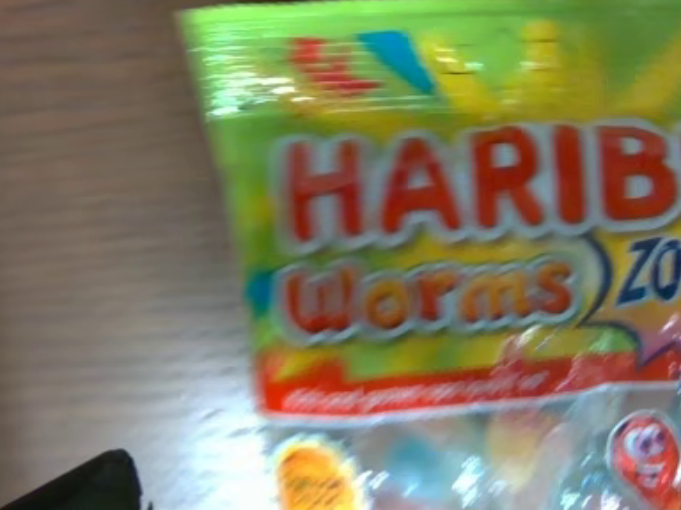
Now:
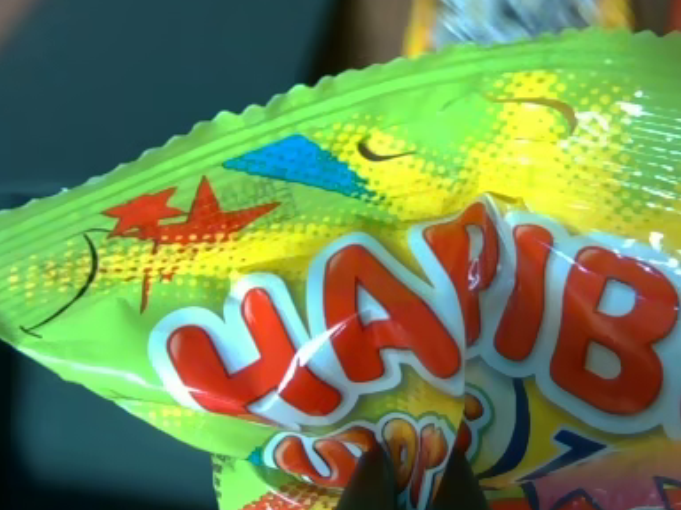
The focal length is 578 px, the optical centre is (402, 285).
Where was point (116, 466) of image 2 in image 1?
out of view
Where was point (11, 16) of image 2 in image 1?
out of view
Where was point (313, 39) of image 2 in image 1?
out of view
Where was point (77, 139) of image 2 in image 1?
out of view
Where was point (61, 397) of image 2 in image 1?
out of view
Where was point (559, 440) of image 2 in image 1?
moved
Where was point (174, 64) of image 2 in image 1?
out of view
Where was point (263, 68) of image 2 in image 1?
out of view
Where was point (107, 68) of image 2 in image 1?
out of view
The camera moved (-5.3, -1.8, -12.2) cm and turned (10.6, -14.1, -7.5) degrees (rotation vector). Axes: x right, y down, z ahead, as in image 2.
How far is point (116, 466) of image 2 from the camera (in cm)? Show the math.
Same point in image 1: out of view, so can't triangulate
Estimated depth ≈ 31.2 cm
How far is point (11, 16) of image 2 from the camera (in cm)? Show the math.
Same point in image 1: out of view, so can't triangulate
Estimated depth ≈ 36.3 cm
